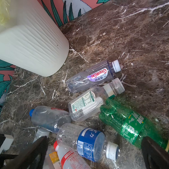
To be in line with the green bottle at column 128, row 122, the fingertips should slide 0.072 meters to the right.
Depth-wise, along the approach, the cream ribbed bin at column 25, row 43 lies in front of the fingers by 0.261 meters.
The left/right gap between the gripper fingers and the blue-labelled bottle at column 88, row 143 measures 0.011 meters to the left.
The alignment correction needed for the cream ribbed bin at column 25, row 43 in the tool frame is 0.209 meters to the left and 0.069 meters up.
